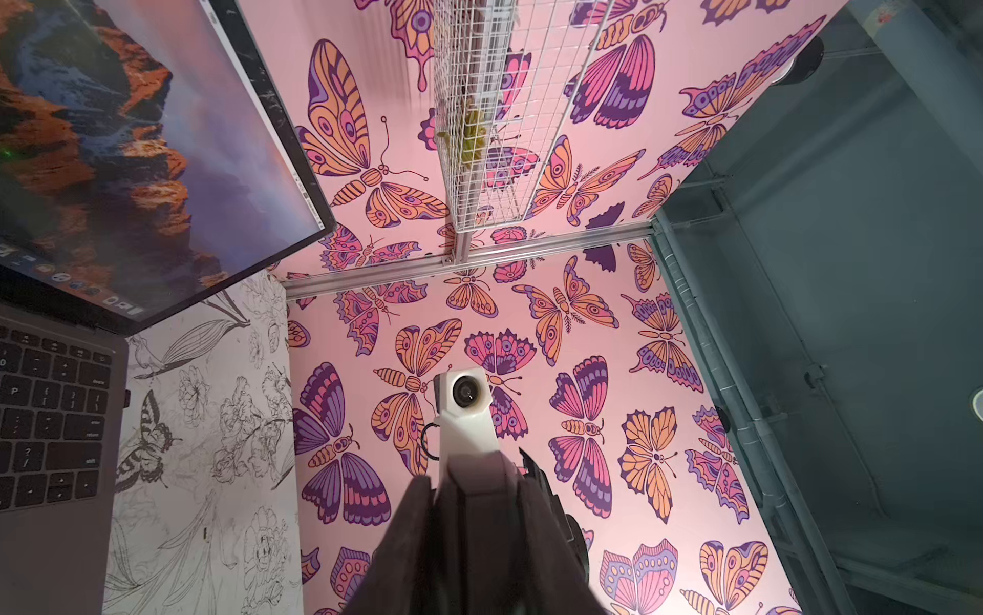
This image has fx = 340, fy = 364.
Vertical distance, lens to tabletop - 0.263 meters
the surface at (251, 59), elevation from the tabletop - 0.194 meters
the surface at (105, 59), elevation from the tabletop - 0.138 meters
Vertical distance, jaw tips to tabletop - 0.271 meters
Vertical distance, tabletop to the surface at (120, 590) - 0.000 meters
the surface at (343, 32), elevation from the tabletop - 0.237 meters
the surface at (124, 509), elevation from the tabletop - 0.000 meters
